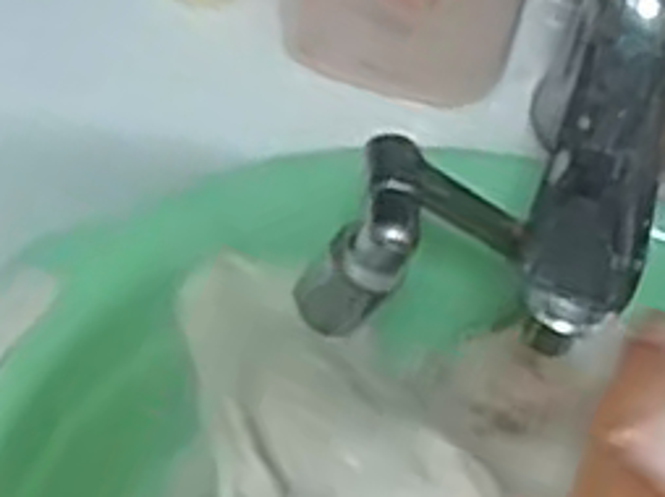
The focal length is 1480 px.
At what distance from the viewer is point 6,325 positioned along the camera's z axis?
460 millimetres

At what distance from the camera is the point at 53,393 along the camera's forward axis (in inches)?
18.54

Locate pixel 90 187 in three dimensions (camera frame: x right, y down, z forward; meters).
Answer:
(-0.096, -0.025, 0.590)

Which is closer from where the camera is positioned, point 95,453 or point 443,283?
point 95,453

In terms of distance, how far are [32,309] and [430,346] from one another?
0.541 ft

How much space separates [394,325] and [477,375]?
3.7 centimetres

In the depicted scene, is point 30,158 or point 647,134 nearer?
point 647,134

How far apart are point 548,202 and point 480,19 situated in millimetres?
115

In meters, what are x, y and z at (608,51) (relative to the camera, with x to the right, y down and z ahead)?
(0.086, -0.061, 0.457)

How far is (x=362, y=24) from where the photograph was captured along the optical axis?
1.785 feet

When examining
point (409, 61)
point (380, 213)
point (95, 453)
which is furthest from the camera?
point (409, 61)

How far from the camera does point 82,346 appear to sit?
0.477 m

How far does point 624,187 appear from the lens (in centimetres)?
44.1

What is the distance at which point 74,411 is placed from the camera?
48.5 centimetres

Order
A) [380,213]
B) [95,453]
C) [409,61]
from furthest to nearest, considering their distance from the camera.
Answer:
1. [409,61]
2. [95,453]
3. [380,213]

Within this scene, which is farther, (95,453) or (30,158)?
(30,158)

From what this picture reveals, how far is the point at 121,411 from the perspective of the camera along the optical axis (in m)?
0.513

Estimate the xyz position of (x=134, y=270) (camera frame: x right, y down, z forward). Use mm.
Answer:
(-65, 7, 490)

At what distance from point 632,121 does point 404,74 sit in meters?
0.142

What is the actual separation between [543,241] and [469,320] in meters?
0.134

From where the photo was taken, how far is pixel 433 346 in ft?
1.861

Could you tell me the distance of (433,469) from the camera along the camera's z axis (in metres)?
0.356
